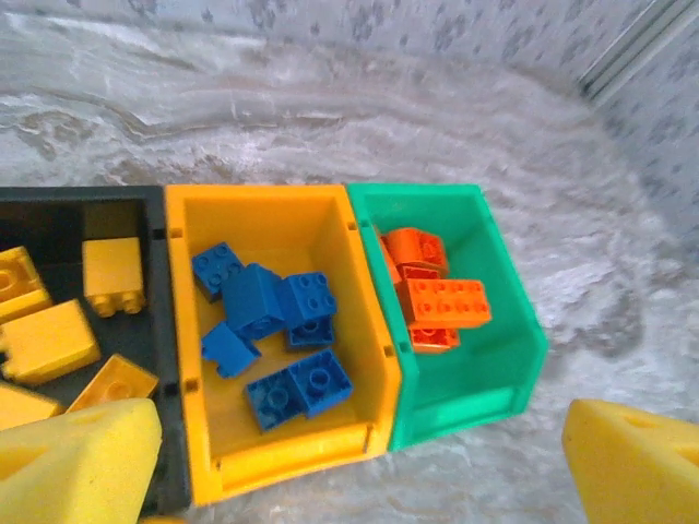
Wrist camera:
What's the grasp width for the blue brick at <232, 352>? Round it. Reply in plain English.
The blue brick at <232, 352>: about 2 centimeters.

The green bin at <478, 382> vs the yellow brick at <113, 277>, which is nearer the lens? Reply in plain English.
Should be the yellow brick.

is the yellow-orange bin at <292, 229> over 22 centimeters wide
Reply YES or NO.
NO

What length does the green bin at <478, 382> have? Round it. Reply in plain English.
Approximately 18 centimeters.

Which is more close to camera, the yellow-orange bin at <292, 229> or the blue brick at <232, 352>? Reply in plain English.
The blue brick is the nearer one.

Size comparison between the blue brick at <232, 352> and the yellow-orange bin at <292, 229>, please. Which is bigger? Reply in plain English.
The yellow-orange bin is bigger.

